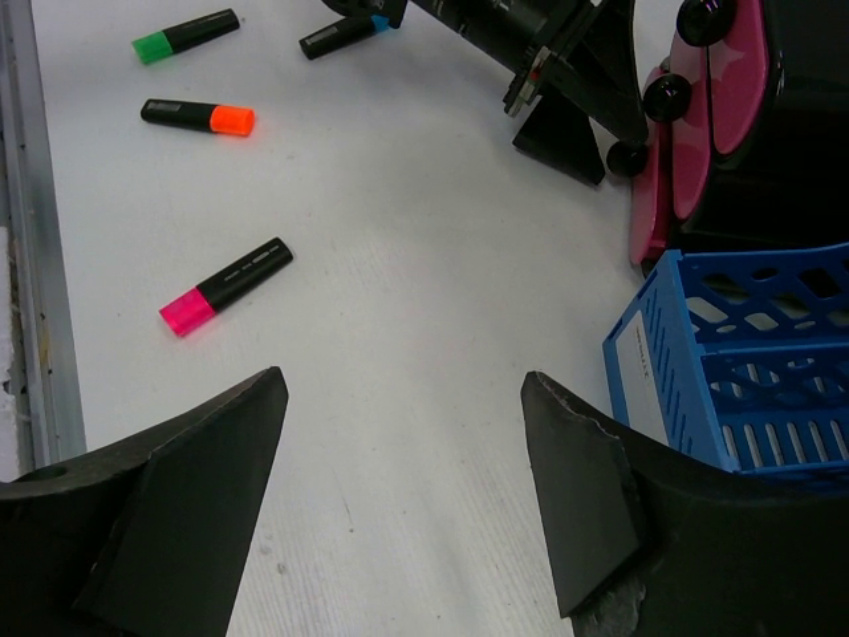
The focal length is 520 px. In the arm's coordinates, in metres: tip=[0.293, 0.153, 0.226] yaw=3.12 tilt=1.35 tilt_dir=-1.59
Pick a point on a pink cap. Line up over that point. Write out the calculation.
Pink cap: at (187, 312)
Where the gripper would land: (417, 496)
Gap right in the image ≈ -0.171 m
Gap up in the image ≈ 0.125 m
Image right, in the arm's axes = (cos(yaw), sin(yaw)) = (cos(3.12), sin(3.12)) = (-1.000, 0.022)
Image up, in the arm's axes = (-sin(yaw), cos(yaw)) = (-0.022, -1.000)
Move = gap right × image right + gap up × image up = -0.171 × (-1.000, 0.022) + 0.125 × (-0.022, -1.000) = (0.168, -0.129) m
Target = tip + move = (0.293, 0.153) + (0.168, -0.129) = (0.461, 0.024) m
Length of the move = √(0.168² + (-0.129)²) = 0.212 m
Lined up before moving (within 0.02 m)? 0.212 ≥ 0.02, so no
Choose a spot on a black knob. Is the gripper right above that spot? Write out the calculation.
Black knob: at (706, 20)
Where the gripper would land: (417, 496)
Gap right in the image ≈ 0.162 m
Gap up in the image ≈ 0.230 m
Image right, in the arm's axes = (cos(yaw), sin(yaw)) = (cos(3.12), sin(3.12)) = (-1.000, 0.022)
Image up, in the arm's axes = (-sin(yaw), cos(yaw)) = (-0.022, -1.000)
Move = gap right × image right + gap up × image up = 0.162 × (-1.000, 0.022) + 0.230 × (-0.022, -1.000) = (-0.167, -0.226) m
Target = tip + move = (0.293, 0.153) + (-0.167, -0.226) = (0.126, -0.073) m
Length of the move = √((-0.167)² + (-0.226)²) = 0.281 m
Lined up (within 0.02 m)? 0.281 ≥ 0.02, so no
